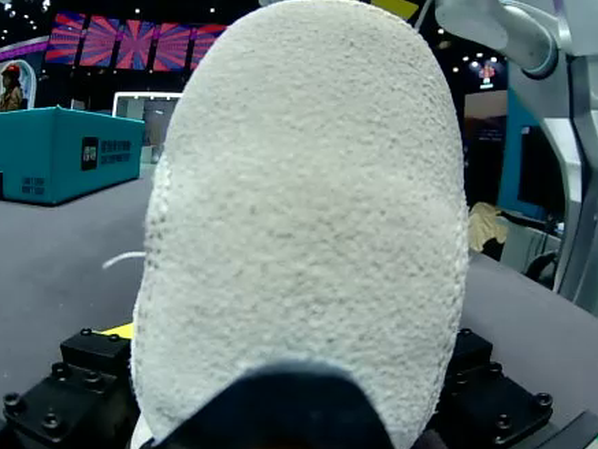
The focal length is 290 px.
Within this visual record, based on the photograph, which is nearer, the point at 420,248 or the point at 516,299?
the point at 420,248

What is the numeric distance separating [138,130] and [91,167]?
8.91 inches

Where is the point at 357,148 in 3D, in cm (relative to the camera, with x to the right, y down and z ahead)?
(1.1, -1.4, 5.2)

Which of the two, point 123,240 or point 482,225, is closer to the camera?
point 123,240

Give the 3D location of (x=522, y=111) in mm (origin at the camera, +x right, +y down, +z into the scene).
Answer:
(1732, -846, 1614)

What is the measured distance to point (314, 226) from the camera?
0.164 ft

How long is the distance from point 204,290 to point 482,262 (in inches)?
15.42

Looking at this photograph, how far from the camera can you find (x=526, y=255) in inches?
35.04

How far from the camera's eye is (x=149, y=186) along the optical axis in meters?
0.548

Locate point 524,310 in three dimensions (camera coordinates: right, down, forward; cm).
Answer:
(21.1, 8.1, 20.1)

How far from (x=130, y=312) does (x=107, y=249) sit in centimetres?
10.9

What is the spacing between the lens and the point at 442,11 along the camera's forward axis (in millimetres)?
349

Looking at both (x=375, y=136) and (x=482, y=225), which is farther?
(x=482, y=225)

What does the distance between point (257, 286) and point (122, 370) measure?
1.98 inches

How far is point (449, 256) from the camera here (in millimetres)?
52

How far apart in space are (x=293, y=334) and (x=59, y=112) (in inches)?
17.17

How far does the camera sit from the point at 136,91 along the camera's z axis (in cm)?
422.4

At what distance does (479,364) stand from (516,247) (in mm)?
1221

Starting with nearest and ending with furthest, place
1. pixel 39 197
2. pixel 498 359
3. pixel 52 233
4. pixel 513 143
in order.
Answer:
1. pixel 498 359
2. pixel 52 233
3. pixel 39 197
4. pixel 513 143

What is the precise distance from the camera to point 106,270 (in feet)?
0.612

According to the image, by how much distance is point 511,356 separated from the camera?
5.42 inches

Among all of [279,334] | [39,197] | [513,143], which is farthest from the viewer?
[513,143]

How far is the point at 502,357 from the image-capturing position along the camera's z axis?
13.7cm
